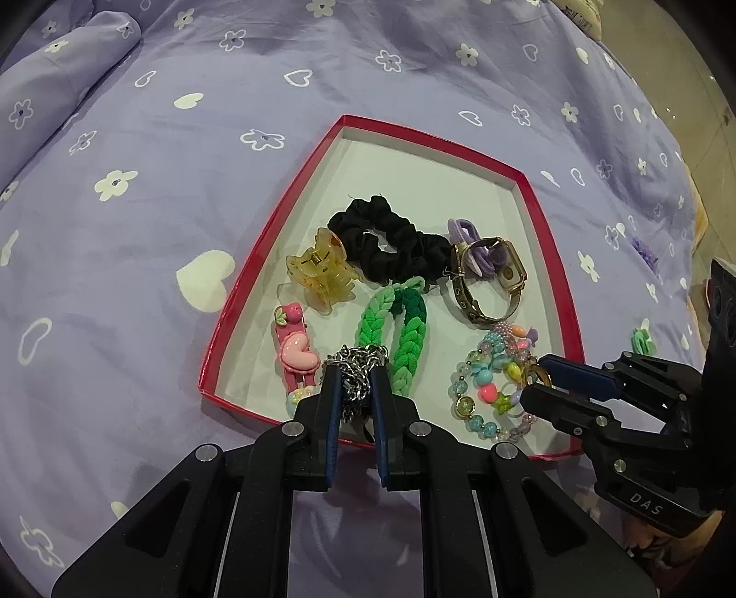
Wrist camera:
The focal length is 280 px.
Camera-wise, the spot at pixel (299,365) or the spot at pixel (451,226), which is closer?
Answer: the spot at pixel (299,365)
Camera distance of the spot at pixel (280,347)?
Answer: approx. 5.3 inches
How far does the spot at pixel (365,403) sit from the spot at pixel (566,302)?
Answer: approx. 6.5 inches
